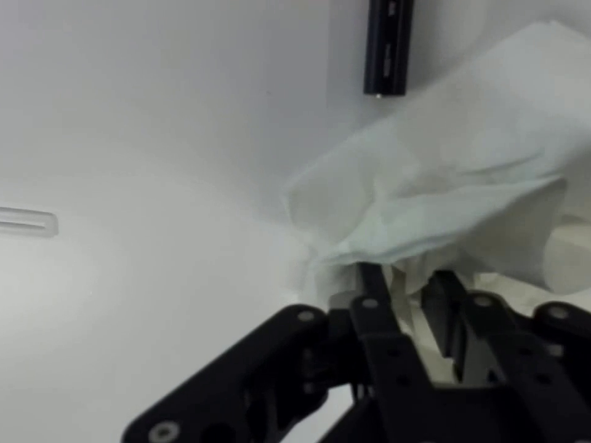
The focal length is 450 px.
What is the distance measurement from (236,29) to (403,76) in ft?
0.194

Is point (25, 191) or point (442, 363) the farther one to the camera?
point (25, 191)

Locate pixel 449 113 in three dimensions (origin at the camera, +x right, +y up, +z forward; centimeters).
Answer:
(5.1, 3.6, 14.8)

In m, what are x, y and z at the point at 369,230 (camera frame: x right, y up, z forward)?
(0.025, -0.003, 0.154)

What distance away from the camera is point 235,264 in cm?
18.5

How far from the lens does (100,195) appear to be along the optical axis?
186 millimetres

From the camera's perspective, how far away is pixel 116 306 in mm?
202

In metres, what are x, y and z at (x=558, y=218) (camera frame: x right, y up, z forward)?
(0.087, 0.001, 0.145)

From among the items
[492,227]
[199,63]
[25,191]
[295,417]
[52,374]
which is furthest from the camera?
[52,374]

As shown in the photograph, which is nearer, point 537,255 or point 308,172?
point 537,255

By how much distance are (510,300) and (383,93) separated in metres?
0.088

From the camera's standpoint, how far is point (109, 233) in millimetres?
191

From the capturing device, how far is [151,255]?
0.191 meters

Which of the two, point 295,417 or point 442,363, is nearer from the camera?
point 295,417

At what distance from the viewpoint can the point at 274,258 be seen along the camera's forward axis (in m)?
0.181

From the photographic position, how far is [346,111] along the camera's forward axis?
0.158 meters

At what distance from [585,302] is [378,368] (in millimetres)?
110

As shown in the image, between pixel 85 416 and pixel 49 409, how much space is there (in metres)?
0.019

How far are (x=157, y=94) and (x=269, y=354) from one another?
110 millimetres

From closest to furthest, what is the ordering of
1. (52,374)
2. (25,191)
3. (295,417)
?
1. (295,417)
2. (25,191)
3. (52,374)

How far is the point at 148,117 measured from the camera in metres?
0.172

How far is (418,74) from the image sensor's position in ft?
0.493

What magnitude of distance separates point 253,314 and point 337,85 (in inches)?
3.88
